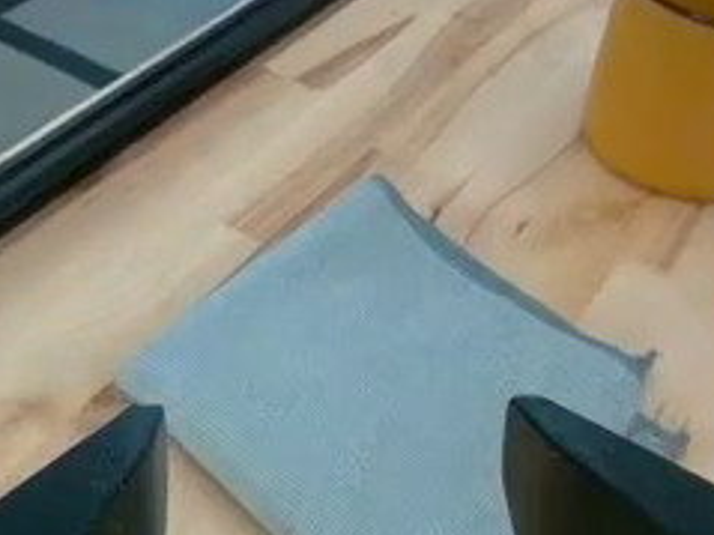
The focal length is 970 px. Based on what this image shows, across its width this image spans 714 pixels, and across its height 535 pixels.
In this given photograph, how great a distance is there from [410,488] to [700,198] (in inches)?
9.37

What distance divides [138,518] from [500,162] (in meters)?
0.430

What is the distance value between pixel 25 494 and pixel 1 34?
2.339 meters

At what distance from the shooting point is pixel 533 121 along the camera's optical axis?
1.734 feet

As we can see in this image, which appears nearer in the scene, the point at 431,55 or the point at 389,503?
the point at 389,503

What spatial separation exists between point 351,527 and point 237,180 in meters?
0.206

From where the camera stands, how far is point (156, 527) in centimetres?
9.4

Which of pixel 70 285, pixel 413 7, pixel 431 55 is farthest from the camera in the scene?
pixel 413 7

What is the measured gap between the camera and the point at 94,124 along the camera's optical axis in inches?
18.66

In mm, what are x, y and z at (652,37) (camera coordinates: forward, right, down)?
(443, 128, -101)

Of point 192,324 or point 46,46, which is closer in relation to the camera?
point 192,324

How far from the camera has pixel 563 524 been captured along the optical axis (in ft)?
0.304

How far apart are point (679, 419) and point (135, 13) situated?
7.032 ft

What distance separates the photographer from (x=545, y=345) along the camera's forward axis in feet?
1.285

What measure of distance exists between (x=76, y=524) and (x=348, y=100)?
470mm

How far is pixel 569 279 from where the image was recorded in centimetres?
44.3

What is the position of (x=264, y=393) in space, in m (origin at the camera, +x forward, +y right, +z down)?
(0.355, -0.035, 0.046)

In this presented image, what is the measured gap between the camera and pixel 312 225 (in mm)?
412

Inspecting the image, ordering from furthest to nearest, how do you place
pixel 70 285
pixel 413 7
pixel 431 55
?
pixel 413 7 → pixel 431 55 → pixel 70 285

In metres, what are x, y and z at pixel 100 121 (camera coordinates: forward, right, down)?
(0.476, -0.130, -0.074)

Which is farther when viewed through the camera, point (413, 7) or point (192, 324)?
point (413, 7)

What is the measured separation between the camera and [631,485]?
0.084 meters

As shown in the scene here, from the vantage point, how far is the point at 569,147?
0.515 metres
